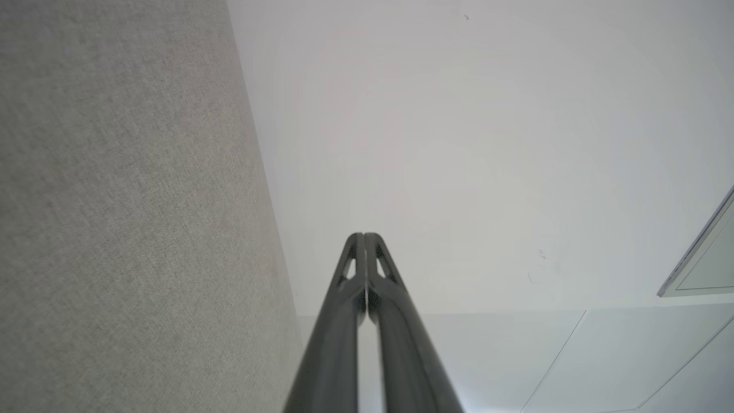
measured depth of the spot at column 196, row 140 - 235 mm
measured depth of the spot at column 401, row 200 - 645 mm
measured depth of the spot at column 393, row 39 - 481 mm
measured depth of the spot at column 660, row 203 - 586 mm
